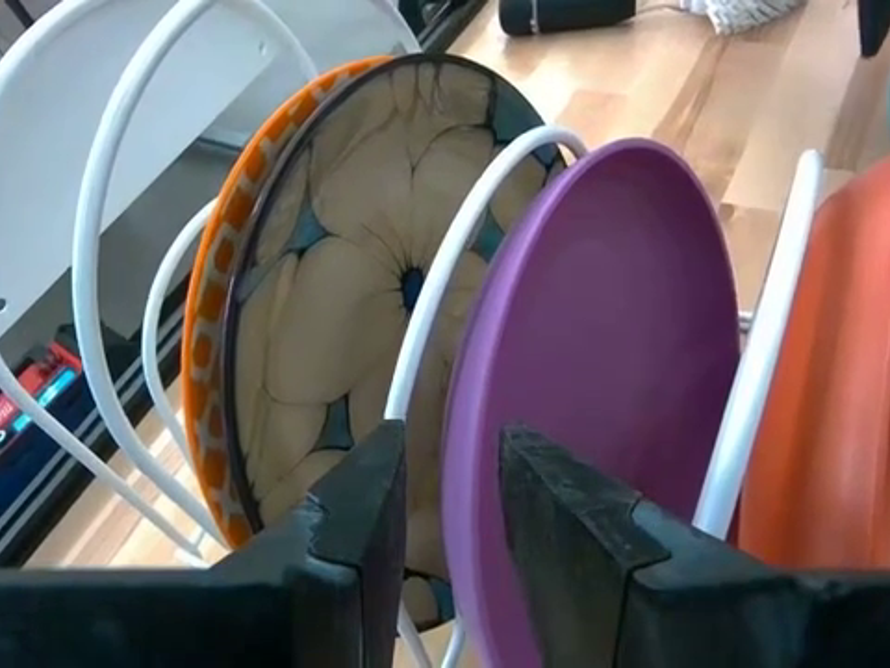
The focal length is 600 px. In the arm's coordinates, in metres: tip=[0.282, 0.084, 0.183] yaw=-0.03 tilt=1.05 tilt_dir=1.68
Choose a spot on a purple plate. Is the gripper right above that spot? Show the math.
Purple plate: pixel (601, 351)
Spot straight below the gripper: (480, 517)
Gap right in the picture ≈ 0.044 m
Gap up in the picture ≈ 0.082 m
Picture right, in the arm's axes = (cos(yaw), sin(yaw)) = (cos(-0.03), sin(-0.03)) = (1.000, -0.030)
Picture up, in the arm's axes = (-sin(yaw), cos(yaw)) = (0.030, 1.000)
Move = gap right × picture right + gap up × picture up = 0.044 × (1.000, -0.030) + 0.082 × (0.030, 1.000) = (0.046, 0.081) m
Target = tip + move = (0.282, 0.084) + (0.046, 0.081) = (0.328, 0.165) m
Length of the move = √(0.046² + 0.081²) = 0.093 m
Lined up (within 0.02 m)? 0.093 ≥ 0.02, so no
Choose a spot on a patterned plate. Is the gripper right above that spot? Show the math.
Patterned plate: pixel (386, 158)
Spot straight below the gripper: (480, 517)
Gap right in the picture ≈ -0.020 m
Gap up in the picture ≈ 0.122 m
Picture right, in the arm's axes = (cos(yaw), sin(yaw)) = (cos(-0.03), sin(-0.03)) = (1.000, -0.030)
Picture up, in the arm's axes = (-sin(yaw), cos(yaw)) = (0.030, 1.000)
Move = gap right × picture right + gap up × picture up = -0.020 × (1.000, -0.030) + 0.122 × (0.030, 1.000) = (-0.016, 0.123) m
Target = tip + move = (0.282, 0.084) + (-0.016, 0.123) = (0.266, 0.207) m
Length of the move = √((-0.016)² + 0.123²) = 0.124 m
Lined up (within 0.02 m)? 0.124 ≥ 0.02, so no
